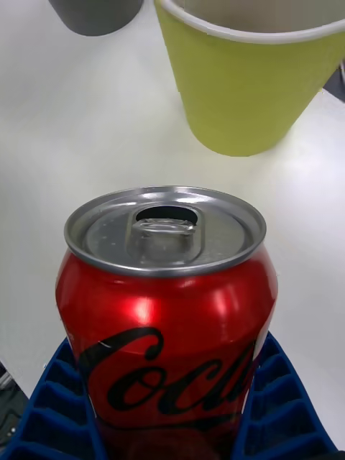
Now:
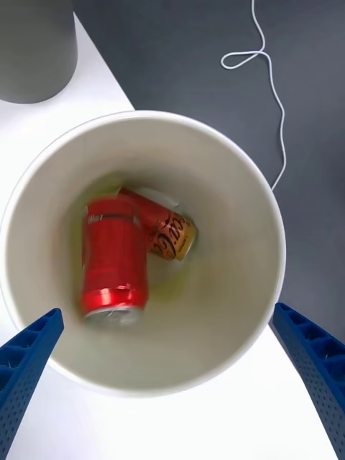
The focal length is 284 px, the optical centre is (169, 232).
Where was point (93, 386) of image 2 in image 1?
[255, 35]
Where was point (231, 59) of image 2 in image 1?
out of view
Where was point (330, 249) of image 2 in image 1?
out of view
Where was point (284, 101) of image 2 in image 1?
out of view
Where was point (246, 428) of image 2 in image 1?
out of view
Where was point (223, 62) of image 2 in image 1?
out of view
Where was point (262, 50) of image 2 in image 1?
out of view
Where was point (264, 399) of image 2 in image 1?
out of view
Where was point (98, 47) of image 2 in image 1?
out of view
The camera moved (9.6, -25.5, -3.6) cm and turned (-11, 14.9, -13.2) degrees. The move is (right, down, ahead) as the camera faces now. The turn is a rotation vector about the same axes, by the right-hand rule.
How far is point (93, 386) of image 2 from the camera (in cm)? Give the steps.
Match in image 1: (255, 35)
Lens distortion: too large to triangulate
Depth by eye: about 19.8 cm
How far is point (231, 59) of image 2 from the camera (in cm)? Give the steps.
Match in image 1: out of view, so can't triangulate
Depth by eye: about 54.1 cm
